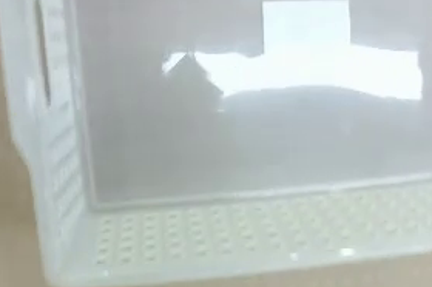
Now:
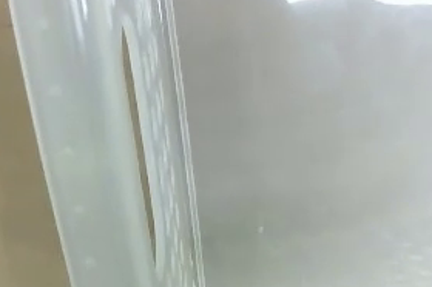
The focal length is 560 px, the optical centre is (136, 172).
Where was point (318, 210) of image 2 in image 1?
[156, 128]
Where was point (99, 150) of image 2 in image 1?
[21, 42]
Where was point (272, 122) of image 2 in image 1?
[125, 75]
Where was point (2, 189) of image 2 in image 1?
out of view
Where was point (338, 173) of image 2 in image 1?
[165, 105]
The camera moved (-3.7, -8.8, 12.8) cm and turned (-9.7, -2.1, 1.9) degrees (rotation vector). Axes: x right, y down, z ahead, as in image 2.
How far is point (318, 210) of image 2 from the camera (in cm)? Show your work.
Same point in image 1: (156, 128)
Lens distortion: too large to triangulate
Depth ≈ 16.9 cm
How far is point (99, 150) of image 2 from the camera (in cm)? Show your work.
Same point in image 1: (21, 42)
Lens distortion: too large to triangulate
Depth ≈ 8.9 cm
